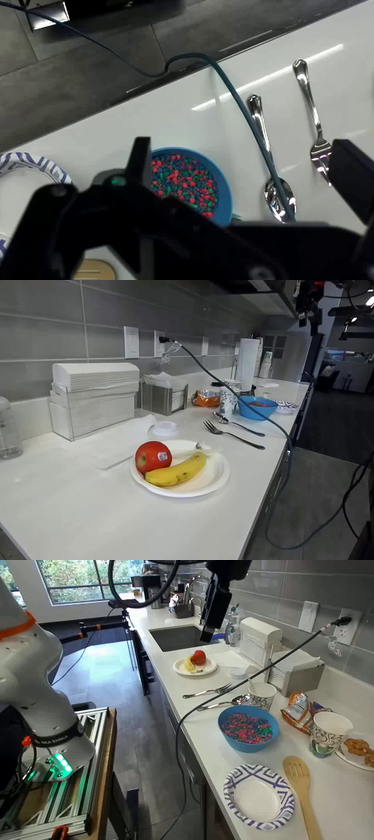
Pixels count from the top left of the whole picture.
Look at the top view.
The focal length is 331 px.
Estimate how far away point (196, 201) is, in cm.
47.3
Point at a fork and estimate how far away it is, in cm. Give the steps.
Pixel: (312, 113)
Edge pixels: (302, 59), (327, 182)
Apparent size = √((327 − 302)² + (182 − 59)²) = 126 px
Actual size ≈ 21.5 cm
Distance = focal length × actual size ÷ apparent size = 331 × 21.5 ÷ 126 = 56.5 cm
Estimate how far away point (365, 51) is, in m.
0.571
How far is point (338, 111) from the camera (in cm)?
56.7
